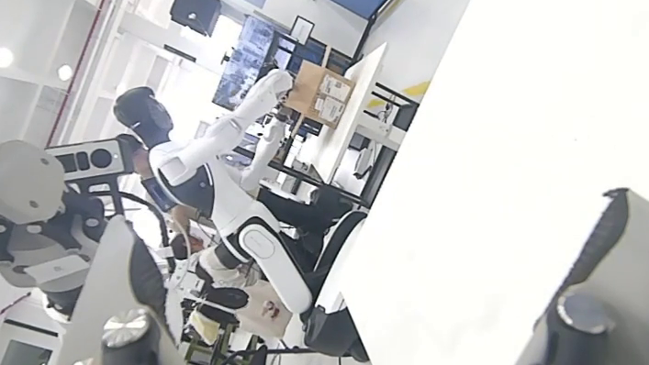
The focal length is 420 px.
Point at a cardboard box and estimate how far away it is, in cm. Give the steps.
Location: (321, 94)
Endpoints: (309, 118), (329, 69)
Size in pixels = sqrt((329 - 309)^2 + (118 - 69)^2) = 53 px
Actual size ≈ 23.4 cm
Depth = focal length * actual size / size in pixels = 420 * 23.4 / 53 = 185.4 cm
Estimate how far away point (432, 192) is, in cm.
49.4
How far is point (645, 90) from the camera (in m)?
0.26
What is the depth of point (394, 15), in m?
4.48
